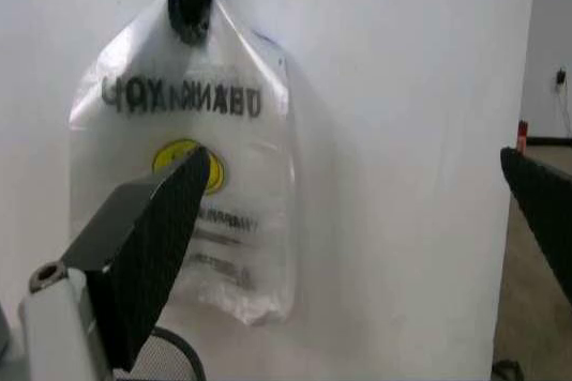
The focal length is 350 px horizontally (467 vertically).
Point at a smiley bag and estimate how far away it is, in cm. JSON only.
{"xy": [185, 78], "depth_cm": 52.6}
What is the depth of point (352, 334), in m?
0.612
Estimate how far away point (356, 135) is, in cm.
55.8
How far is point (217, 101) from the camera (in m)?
0.513
